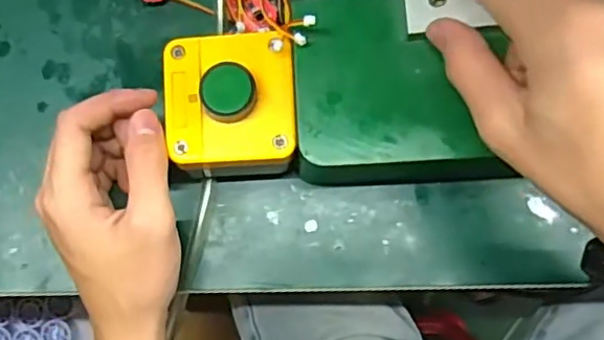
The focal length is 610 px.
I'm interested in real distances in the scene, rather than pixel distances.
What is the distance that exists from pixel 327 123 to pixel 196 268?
0.123 metres

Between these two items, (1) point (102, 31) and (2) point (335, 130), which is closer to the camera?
(2) point (335, 130)

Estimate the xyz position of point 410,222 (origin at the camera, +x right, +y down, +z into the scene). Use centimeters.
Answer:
(6.2, 3.2, 37.5)

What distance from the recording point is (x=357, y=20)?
0.322 m

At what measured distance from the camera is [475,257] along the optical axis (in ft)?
1.234

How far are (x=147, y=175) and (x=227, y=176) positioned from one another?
7.4 cm

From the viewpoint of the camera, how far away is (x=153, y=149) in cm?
30.7

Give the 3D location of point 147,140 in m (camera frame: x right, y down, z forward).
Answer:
(-0.080, -0.015, 0.308)

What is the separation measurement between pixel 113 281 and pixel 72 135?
0.078 m

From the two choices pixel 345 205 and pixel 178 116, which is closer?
pixel 178 116

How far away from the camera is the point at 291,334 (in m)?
0.552

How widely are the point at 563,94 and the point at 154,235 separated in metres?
0.184

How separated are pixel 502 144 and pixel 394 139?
0.187 feet

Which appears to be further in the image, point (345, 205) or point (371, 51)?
point (345, 205)

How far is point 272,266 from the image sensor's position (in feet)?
1.200

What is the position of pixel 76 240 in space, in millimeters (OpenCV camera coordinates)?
(-115, 35, 297)

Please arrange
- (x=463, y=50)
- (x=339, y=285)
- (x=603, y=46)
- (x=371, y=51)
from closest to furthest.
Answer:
(x=603, y=46)
(x=463, y=50)
(x=371, y=51)
(x=339, y=285)

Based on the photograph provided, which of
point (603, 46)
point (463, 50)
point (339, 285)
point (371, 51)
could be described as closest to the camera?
point (603, 46)

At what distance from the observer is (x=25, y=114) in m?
0.377

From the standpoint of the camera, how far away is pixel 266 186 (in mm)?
374

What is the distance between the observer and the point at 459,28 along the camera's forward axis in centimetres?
29.5

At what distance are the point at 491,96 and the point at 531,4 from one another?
0.044 meters

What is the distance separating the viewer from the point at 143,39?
38.5cm
